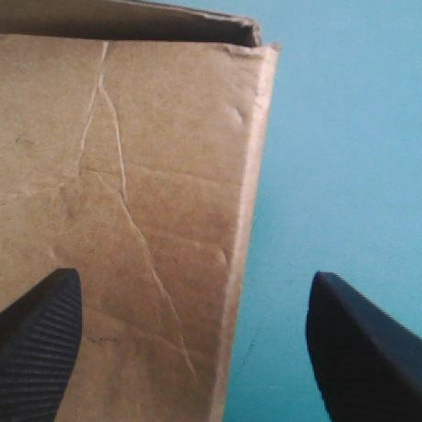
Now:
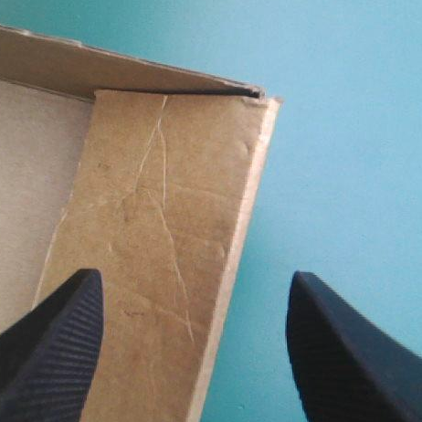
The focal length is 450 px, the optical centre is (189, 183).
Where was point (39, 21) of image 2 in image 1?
out of view
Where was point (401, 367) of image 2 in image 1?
on the gripper
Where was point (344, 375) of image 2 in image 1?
on the gripper
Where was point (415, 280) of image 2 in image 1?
[302, 178]
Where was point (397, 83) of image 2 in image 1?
out of view
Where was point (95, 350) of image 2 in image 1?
on the gripper
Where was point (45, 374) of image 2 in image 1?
on the gripper
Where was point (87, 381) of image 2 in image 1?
on the gripper
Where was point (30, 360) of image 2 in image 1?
on the gripper
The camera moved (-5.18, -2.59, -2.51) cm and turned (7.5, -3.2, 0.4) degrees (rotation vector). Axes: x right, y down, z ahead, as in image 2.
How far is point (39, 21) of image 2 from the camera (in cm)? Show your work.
Same point in image 1: out of view, so can't triangulate
Depth: about 25.3 cm
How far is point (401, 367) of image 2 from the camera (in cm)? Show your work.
Same point in image 1: it moves with the camera, so can't triangulate
Depth: about 7.6 cm
